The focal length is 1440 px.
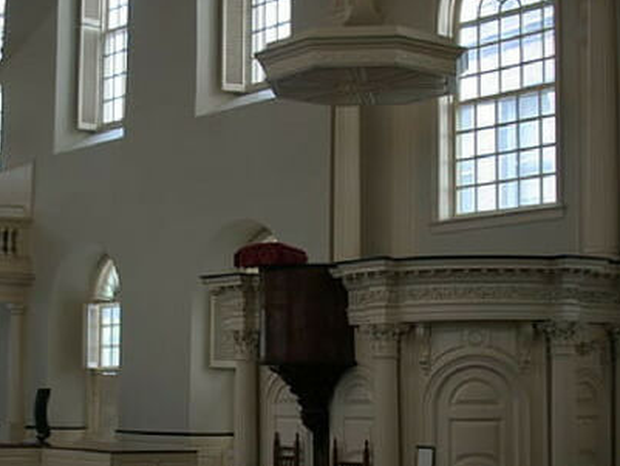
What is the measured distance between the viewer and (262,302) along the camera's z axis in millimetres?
14118

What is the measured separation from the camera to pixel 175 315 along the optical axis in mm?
19746

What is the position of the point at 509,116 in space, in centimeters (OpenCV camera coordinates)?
(216, -126, 1586)

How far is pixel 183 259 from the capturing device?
19678 millimetres

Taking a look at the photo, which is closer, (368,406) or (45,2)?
(368,406)

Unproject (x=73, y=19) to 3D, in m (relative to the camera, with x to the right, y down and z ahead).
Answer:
(-3.79, -3.42, 23.06)

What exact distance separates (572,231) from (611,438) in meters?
2.21

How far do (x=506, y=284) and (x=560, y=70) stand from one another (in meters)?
3.00

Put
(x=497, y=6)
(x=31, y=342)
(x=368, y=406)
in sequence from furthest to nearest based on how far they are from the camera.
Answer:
1. (x=31, y=342)
2. (x=497, y=6)
3. (x=368, y=406)

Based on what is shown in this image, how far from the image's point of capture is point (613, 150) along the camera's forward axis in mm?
14318

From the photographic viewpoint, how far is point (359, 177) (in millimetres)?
16775

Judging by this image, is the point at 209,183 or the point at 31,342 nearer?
the point at 209,183

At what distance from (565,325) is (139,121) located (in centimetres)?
937

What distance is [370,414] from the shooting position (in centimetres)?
1360

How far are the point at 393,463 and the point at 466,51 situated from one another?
4.30m

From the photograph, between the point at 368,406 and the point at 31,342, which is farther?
the point at 31,342

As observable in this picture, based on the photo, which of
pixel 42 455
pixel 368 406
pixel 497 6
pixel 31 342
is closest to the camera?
pixel 368 406

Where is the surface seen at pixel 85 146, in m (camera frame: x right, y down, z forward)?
(-3.44, -1.33, 22.04)

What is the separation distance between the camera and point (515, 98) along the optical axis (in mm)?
15799

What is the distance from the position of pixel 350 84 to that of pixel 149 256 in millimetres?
6384

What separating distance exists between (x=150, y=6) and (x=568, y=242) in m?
8.60

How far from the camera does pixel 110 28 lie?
2296 cm

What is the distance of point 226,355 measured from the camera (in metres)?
19.3
